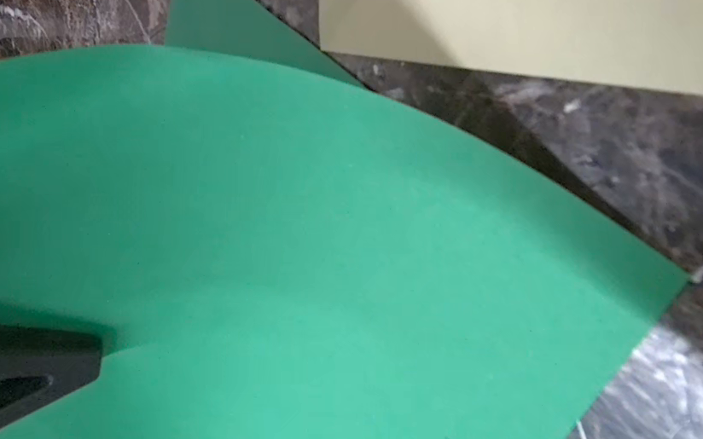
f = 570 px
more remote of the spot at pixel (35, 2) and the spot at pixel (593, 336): spot at pixel (35, 2)
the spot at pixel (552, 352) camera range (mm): 132
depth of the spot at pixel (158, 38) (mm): 236
